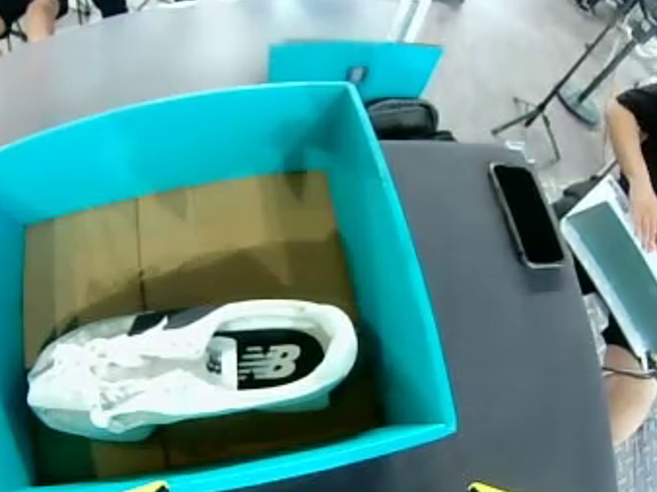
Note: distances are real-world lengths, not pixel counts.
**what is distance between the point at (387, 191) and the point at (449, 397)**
Approx. 15.5 centimetres

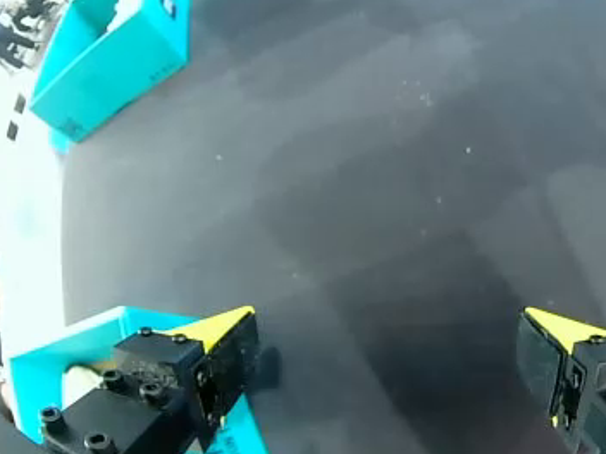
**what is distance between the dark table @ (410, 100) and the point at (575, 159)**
Approx. 19.5 centimetres

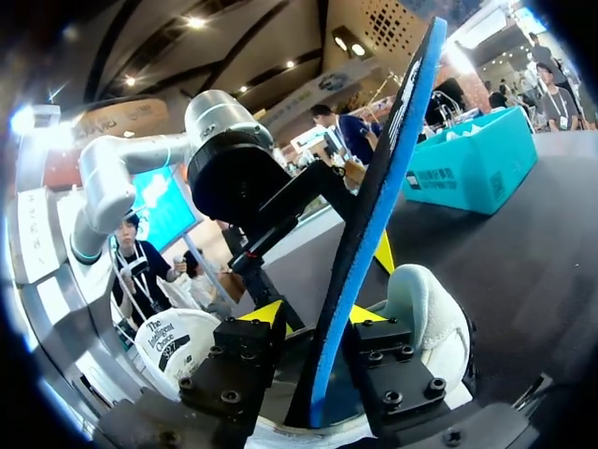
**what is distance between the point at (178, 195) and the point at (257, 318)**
Approx. 146.6 centimetres

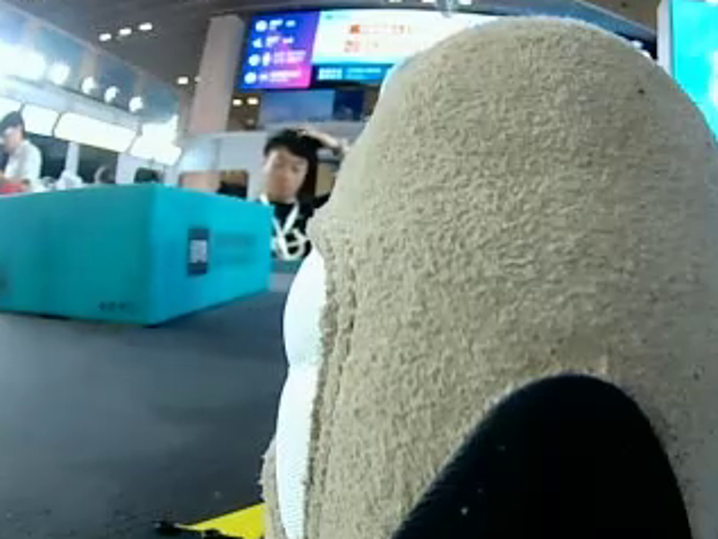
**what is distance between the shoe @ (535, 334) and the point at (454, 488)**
Approx. 1.9 centimetres

